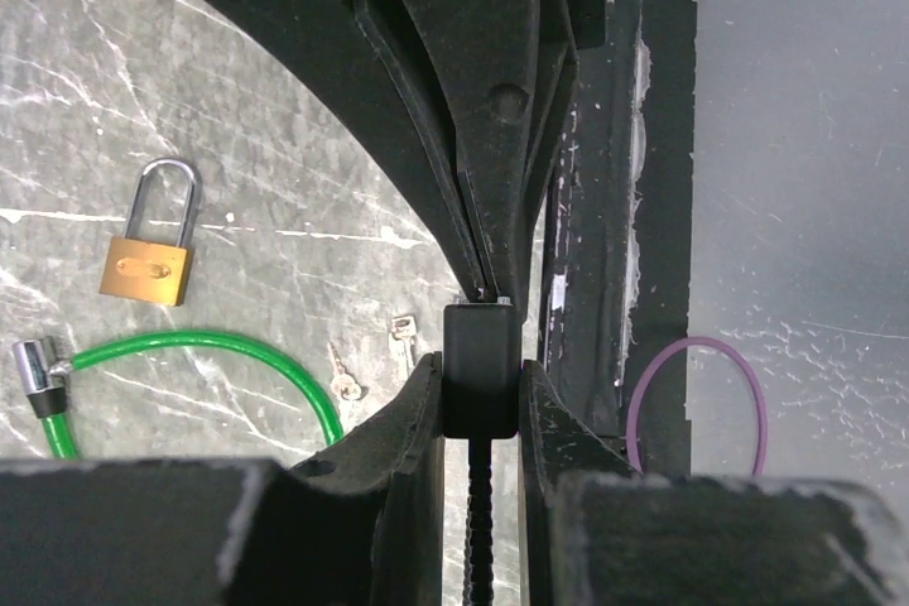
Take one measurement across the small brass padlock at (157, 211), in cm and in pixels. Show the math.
Physical size ≈ 11.6 cm
Edges: (140, 299), (168, 158)
Apparent size = √((168 − 140)² + (299 − 158)²) = 144 px
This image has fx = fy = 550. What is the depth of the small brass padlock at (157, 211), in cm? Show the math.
Distance = focal length × physical size / apparent size = 550 × 11.6 / 144 = 44.3 cm
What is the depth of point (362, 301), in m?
0.443
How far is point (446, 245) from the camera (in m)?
0.137
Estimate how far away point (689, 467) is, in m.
0.457
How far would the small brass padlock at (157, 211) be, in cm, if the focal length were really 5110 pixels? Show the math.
Distance = focal length × physical size / apparent size = 5110 × 11.6 / 144 = 411.6 cm
